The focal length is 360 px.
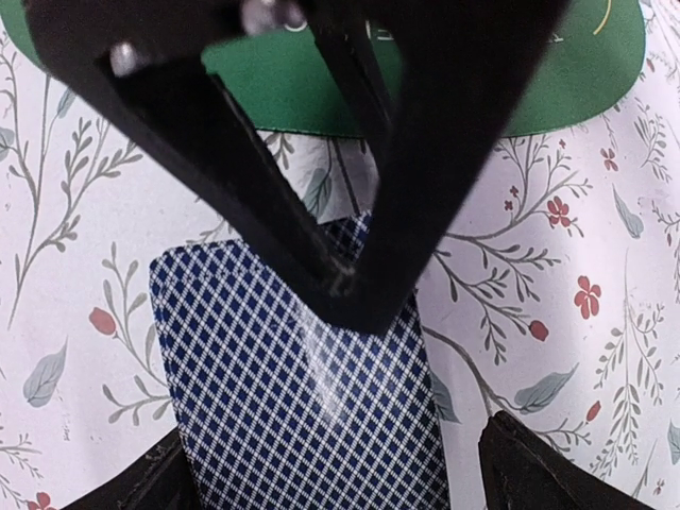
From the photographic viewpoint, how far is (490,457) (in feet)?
0.29

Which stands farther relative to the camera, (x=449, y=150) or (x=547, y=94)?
(x=547, y=94)

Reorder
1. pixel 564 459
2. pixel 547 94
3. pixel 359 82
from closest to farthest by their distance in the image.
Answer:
pixel 564 459, pixel 359 82, pixel 547 94

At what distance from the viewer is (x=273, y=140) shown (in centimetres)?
11.2

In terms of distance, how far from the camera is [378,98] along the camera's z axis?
0.10 m

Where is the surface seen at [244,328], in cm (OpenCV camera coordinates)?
(-2.2, 1.7, 7.9)

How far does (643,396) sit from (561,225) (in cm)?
9.5

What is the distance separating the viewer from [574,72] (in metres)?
0.14

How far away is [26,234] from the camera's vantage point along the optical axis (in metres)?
0.10

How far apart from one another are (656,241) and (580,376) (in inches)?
3.28

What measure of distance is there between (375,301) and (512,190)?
86 millimetres

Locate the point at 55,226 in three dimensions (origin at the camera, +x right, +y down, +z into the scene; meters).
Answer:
(-0.098, -0.009, 0.097)

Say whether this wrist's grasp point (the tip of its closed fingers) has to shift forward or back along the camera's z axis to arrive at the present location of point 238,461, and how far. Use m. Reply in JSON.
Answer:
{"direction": "back", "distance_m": 0.020}

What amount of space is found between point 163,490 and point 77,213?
90 millimetres

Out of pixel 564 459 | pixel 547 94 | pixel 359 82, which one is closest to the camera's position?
pixel 564 459

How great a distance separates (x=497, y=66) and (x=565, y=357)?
0.13 meters

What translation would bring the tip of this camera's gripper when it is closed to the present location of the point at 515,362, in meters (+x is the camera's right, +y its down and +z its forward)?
(0.059, -0.014, 0.019)

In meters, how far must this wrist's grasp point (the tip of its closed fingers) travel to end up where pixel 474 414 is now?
0.04

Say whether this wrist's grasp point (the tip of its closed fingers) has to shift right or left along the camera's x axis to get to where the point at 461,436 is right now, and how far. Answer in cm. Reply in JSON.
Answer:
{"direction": "right", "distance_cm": 3.9}

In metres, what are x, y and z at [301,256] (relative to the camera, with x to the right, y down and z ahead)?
(-0.007, 0.001, 0.065)

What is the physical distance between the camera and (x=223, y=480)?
0.07m

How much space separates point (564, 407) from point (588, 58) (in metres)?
0.17

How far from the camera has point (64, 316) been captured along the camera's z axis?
0.09m

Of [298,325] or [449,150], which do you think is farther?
[298,325]

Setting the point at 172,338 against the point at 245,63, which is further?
the point at 245,63

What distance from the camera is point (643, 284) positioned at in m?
0.13

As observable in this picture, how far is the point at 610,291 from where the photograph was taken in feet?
0.40
